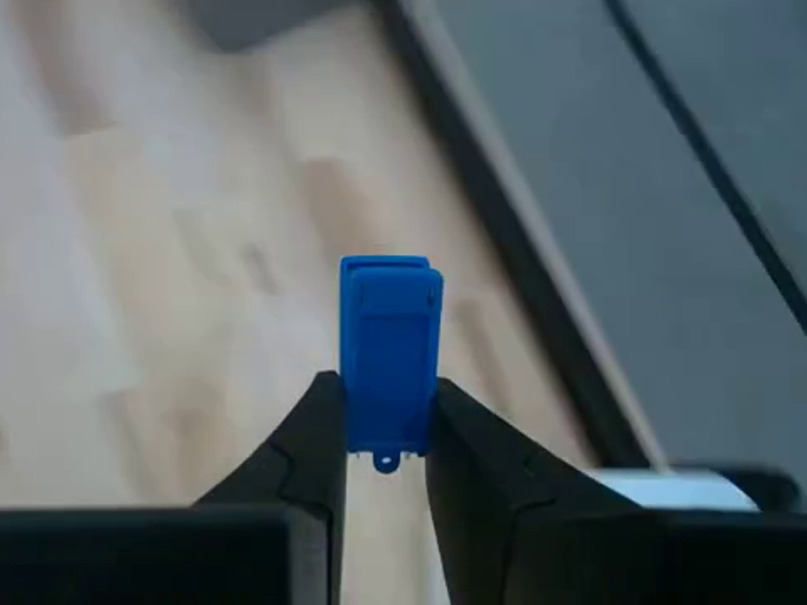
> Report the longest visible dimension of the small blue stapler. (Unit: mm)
40
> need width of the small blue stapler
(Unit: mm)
17
